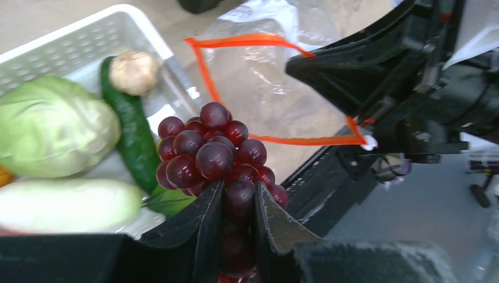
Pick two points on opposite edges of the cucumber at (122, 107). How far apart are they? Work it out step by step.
True span ≈ 15.9 cm
Edges: (106, 57), (151, 193)
Span in pixels = √((151 − 106)² + (193 − 57)²) = 143 px
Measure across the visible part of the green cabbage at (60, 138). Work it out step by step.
True span ≈ 8.9 cm
Edges: (60, 78), (60, 176)
Span in pixels = 176 − 78 = 98 px
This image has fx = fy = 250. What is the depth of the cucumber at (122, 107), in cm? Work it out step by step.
Depth = focal length × true span / span in pixels = 250 × 15.9 / 143 = 27.8 cm
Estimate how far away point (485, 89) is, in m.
0.164
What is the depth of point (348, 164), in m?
0.457
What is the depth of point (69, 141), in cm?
20.9
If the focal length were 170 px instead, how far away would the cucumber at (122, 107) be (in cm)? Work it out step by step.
Depth = focal length × true span / span in pixels = 170 × 15.9 / 143 = 18.9 cm
